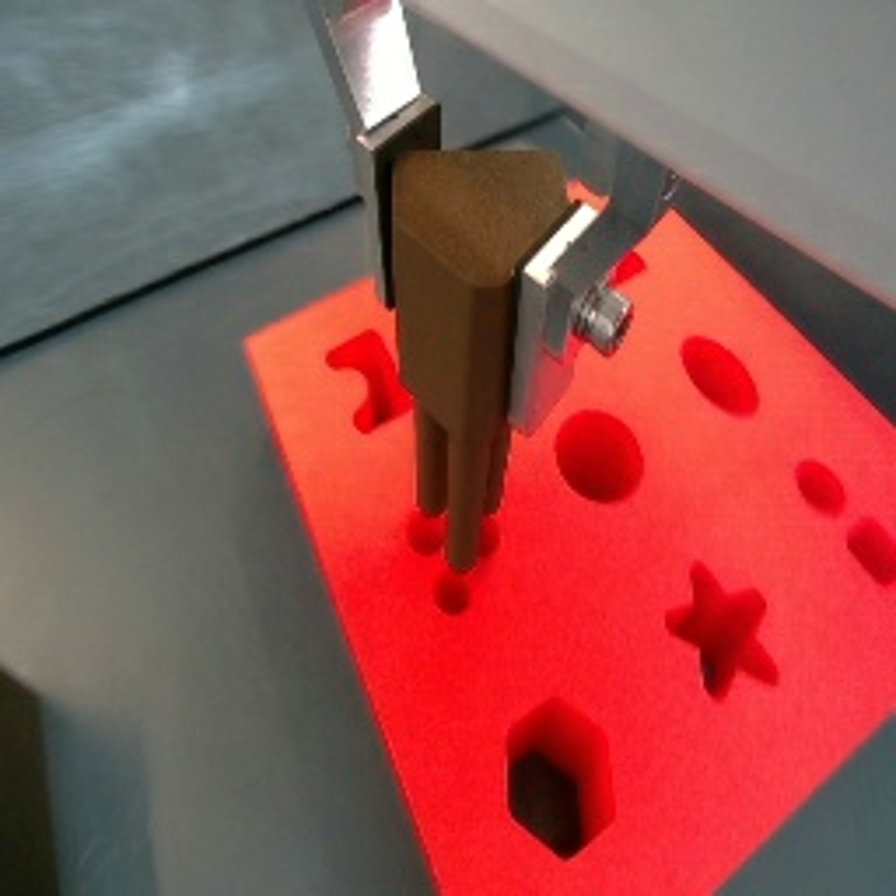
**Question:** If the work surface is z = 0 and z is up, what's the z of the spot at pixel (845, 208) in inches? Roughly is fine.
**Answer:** Around 8 inches.

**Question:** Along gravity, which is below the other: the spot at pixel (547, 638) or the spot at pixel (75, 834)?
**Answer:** The spot at pixel (75, 834).

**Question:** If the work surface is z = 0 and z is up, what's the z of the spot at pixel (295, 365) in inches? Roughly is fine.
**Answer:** Around 2 inches.

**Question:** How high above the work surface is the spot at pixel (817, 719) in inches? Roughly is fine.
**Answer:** Around 2 inches.

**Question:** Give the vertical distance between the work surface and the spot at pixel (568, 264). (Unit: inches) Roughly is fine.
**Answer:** Around 6 inches.

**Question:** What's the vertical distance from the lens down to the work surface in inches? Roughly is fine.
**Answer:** Around 9 inches.

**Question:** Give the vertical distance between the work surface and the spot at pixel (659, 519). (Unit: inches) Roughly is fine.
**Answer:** Around 2 inches.

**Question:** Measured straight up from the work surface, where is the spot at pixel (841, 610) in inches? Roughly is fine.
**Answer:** Around 2 inches.

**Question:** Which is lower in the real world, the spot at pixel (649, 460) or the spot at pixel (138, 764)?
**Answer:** The spot at pixel (138, 764).

